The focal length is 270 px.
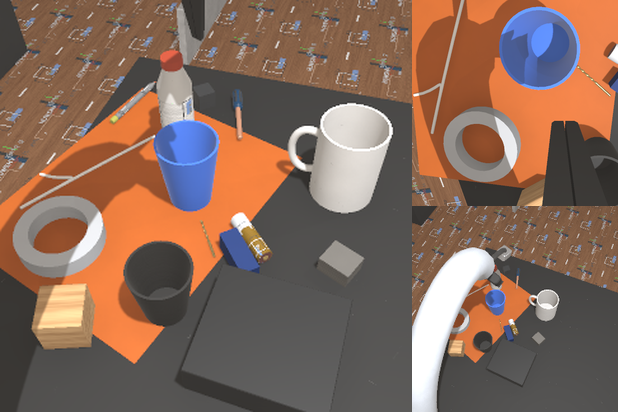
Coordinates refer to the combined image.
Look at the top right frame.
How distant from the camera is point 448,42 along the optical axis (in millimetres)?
399

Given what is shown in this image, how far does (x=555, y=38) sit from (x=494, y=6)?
0.304ft

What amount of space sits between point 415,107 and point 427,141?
59 millimetres

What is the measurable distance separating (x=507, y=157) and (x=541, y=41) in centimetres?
17.3

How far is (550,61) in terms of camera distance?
36.7 centimetres

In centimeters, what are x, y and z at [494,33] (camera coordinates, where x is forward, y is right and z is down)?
(37.9, -2.8, -9.6)

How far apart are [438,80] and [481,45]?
0.09 metres

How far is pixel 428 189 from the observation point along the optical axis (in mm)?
1530

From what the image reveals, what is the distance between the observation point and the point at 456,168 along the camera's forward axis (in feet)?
1.40

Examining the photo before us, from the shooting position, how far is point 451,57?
1.328 feet

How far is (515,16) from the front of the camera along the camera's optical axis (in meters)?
0.27

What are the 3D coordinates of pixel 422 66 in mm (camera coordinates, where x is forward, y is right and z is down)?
(420, -138, -55)

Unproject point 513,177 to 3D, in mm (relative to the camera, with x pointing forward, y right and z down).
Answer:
(437, -2, 118)

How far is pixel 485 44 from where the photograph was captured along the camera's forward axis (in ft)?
1.27

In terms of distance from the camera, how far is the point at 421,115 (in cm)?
44.4

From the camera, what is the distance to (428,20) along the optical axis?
39.7cm
